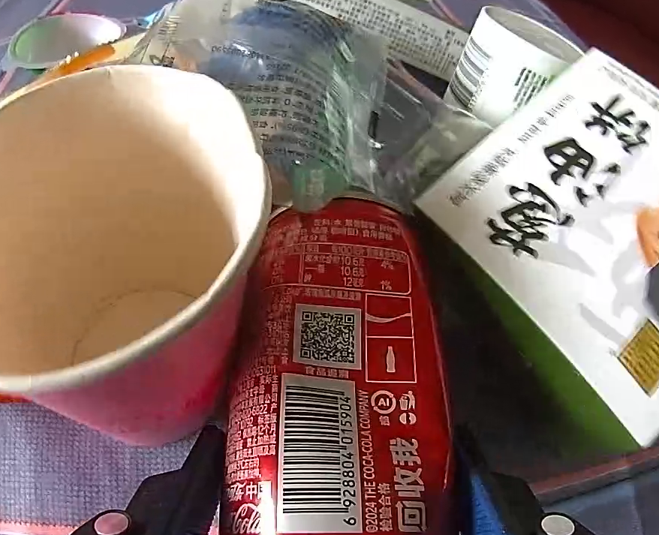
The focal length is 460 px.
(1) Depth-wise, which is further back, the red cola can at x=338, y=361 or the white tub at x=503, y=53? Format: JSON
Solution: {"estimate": "white tub"}
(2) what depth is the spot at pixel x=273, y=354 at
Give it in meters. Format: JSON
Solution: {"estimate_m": 0.099}
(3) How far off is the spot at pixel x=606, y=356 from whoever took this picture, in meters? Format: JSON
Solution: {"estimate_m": 0.104}
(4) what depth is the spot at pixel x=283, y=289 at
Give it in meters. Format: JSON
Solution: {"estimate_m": 0.108}
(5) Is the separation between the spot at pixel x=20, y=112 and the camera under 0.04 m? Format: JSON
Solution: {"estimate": false}
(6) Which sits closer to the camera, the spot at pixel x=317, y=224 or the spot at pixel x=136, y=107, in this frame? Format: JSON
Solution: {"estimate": "spot at pixel x=136, y=107"}
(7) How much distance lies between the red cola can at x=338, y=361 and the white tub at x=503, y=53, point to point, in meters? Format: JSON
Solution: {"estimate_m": 0.127}
